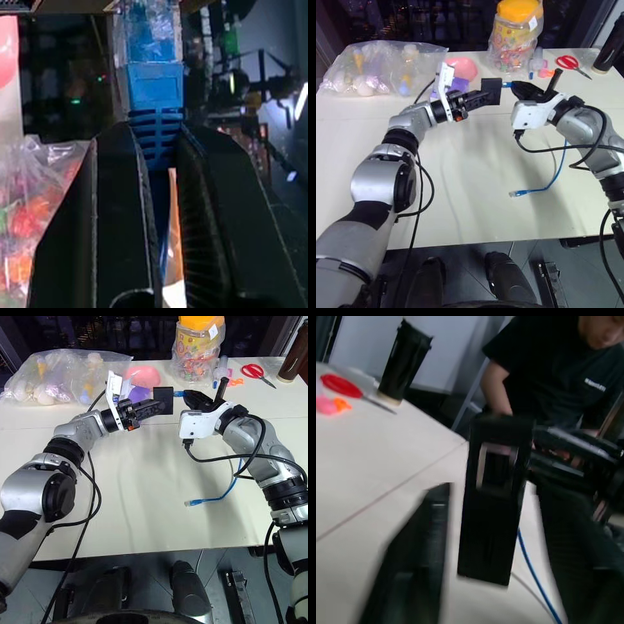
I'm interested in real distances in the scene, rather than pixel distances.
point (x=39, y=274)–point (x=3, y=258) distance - 37.4 cm.
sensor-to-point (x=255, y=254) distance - 6.8 cm.
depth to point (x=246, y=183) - 7.9 cm.
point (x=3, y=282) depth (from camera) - 42.5 cm.
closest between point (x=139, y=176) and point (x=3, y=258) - Point (x=139, y=176).
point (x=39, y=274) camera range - 6.7 cm.
